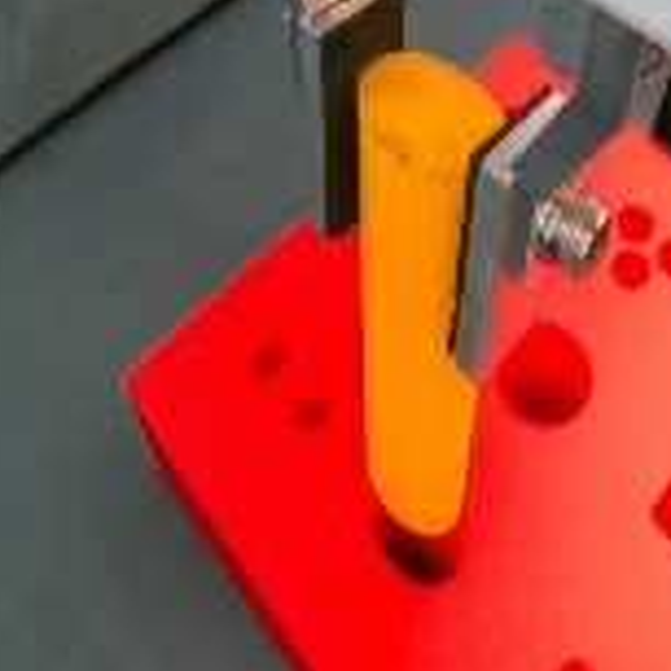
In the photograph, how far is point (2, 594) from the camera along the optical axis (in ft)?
0.914

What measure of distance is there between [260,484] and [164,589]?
0.067 m

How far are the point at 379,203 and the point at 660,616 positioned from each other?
148 millimetres

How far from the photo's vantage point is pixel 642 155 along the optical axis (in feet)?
1.000

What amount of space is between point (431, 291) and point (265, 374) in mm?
151

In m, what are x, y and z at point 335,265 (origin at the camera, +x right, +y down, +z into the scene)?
(0.000, -0.021, 0.285)

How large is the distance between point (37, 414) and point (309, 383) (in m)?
0.138

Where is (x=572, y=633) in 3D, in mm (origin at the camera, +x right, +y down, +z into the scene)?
(75, 71, 210)

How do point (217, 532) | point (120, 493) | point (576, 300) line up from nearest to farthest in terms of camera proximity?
1. point (217, 532)
2. point (576, 300)
3. point (120, 493)

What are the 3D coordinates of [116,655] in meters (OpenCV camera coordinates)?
(-0.085, 0.093, 0.264)

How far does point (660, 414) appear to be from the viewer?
245 millimetres

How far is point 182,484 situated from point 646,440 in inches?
6.79

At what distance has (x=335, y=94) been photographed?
5.53 inches

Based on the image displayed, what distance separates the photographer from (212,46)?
0.434 meters

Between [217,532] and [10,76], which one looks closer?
[217,532]

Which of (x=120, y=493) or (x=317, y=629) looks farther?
(x=120, y=493)

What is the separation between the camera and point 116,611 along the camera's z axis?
0.273 m

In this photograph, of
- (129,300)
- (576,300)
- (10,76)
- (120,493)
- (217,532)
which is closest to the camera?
(217,532)

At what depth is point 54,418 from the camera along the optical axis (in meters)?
0.316

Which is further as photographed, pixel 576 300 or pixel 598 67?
pixel 576 300

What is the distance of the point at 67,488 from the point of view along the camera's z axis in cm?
29.9

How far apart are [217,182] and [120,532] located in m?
0.156

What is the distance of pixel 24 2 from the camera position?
1.283ft
